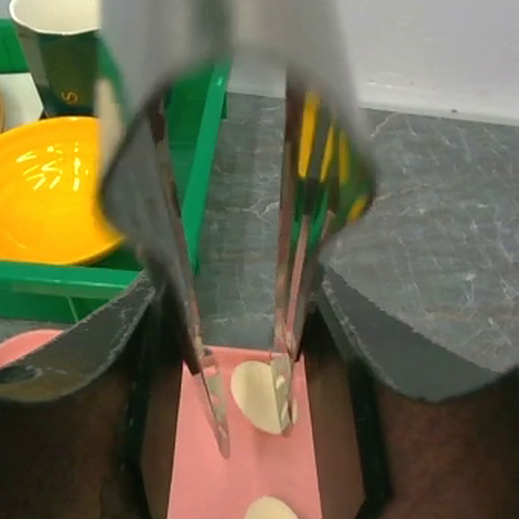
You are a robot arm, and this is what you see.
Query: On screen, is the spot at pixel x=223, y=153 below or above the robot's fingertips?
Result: Above.
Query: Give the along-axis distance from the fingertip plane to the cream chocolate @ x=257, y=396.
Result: 3.3 cm.
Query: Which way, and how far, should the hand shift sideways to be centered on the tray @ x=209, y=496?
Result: Left: 1.8 cm.
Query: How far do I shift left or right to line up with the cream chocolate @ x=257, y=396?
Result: Right: 0.5 cm.
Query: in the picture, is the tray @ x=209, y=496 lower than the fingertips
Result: Yes.
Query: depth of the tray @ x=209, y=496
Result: 27.5 cm.
